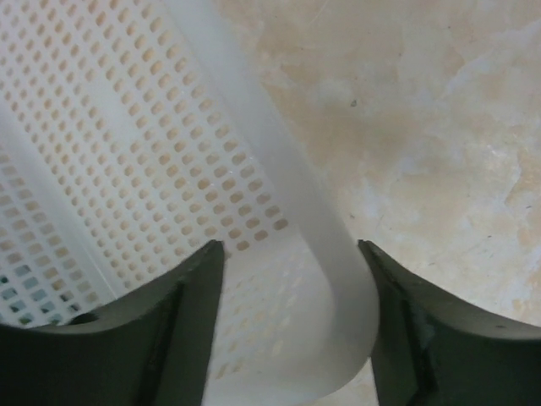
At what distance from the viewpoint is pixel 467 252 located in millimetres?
190

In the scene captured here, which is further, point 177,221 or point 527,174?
point 177,221

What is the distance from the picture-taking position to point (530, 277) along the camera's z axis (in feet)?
0.592

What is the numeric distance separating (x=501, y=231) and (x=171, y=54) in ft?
0.714

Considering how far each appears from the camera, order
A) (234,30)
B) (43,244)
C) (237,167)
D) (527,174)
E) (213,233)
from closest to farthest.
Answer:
1. (527,174)
2. (234,30)
3. (237,167)
4. (213,233)
5. (43,244)

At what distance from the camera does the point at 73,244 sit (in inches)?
11.70

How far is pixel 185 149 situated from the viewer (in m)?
0.244

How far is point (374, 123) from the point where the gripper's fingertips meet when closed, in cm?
8.9

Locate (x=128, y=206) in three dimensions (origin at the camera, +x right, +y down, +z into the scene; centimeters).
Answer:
(-10.5, 0.3, 27.7)

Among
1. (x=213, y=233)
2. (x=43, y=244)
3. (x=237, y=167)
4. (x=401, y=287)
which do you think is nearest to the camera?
(x=401, y=287)

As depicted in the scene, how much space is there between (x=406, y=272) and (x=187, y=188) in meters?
0.178

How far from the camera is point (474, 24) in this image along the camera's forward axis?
0.164 m

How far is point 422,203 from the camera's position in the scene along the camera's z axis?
0.193 metres

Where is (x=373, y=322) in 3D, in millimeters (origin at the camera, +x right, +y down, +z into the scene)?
(32, 37, 110)

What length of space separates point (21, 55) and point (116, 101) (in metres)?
0.092

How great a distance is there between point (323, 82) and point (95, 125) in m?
0.171

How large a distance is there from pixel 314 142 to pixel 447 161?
0.235 feet

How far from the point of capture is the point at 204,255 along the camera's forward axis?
0.123 metres

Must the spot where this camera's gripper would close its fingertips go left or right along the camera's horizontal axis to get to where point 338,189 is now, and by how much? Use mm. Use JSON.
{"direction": "right", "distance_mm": 31}

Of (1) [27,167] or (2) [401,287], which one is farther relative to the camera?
(1) [27,167]

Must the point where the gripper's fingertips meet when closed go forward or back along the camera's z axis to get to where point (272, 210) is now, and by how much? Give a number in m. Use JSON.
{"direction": "forward", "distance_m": 0.081}

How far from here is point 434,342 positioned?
0.219 feet

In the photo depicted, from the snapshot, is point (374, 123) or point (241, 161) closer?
point (374, 123)

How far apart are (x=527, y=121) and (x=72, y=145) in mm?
296

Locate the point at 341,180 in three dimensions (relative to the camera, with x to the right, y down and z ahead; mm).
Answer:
(41, -13, 208)

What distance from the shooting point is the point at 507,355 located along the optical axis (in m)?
0.045

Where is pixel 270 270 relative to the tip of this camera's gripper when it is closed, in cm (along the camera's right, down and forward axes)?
(-0.8, 2.4, 8.6)
